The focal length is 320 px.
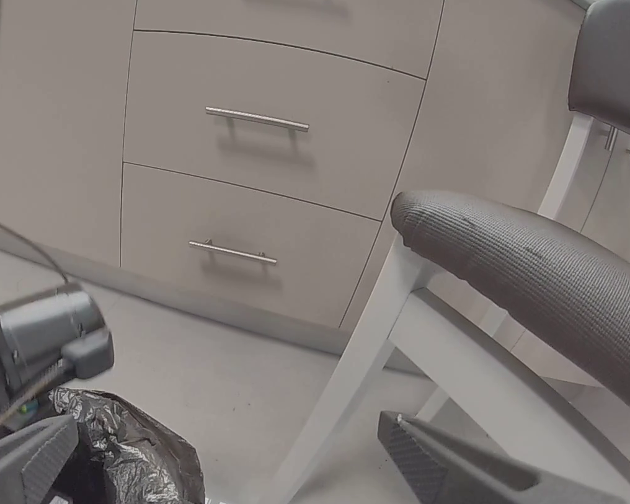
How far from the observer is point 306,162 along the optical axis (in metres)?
0.488

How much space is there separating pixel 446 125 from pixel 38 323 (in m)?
0.535

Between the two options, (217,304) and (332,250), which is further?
(217,304)

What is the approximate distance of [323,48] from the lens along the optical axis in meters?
0.418

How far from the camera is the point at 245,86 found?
1.429 feet

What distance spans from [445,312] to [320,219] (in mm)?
350

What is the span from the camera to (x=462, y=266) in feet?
0.531

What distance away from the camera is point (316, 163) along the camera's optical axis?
0.491m

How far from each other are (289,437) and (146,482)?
1.246 feet

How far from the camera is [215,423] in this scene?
465mm

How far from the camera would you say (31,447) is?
4.8cm

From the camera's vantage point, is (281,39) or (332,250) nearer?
(281,39)

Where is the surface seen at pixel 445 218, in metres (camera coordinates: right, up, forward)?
(0.069, 0.017, 0.170)

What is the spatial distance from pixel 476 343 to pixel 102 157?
586 mm

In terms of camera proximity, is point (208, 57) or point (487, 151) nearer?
point (208, 57)

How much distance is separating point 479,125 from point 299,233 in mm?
329

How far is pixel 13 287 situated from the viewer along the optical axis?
52.1 cm

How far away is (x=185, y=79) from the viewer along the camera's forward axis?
425mm

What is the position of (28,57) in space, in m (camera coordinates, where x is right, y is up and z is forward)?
(-0.492, 0.373, 0.372)

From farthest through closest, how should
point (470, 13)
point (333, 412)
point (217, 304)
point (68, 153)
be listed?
point (217, 304), point (68, 153), point (470, 13), point (333, 412)

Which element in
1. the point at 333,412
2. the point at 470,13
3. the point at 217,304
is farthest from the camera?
the point at 217,304

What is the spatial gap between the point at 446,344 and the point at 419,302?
0.030 m

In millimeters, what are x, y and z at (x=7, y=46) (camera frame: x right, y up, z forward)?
(-546, 410, 355)
